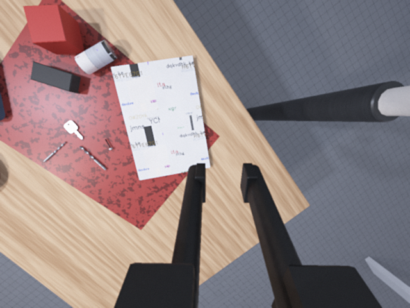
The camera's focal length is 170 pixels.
range to the drill bit at column 94, row 160 from gripper tips: 348 mm.
sideways offset of the battery at column 95, row 57 from fingertips: 211 mm left.
TCP to the battery at column 95, row 57 along tool axis: 250 mm.
viewer distance to the key at column 72, row 128: 350 mm.
